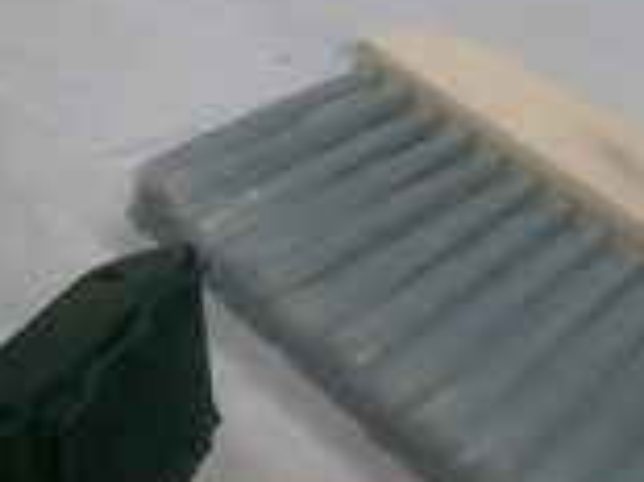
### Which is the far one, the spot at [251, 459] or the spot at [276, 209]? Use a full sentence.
Between the spot at [251, 459] and the spot at [276, 209], the object deeper in the scene is the spot at [276, 209].

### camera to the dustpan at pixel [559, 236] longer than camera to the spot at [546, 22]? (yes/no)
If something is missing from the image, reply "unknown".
unknown

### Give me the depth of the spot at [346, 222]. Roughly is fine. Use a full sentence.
The spot at [346, 222] sits 18cm from the camera.

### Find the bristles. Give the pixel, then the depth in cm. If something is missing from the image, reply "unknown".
[571, 355], 16cm

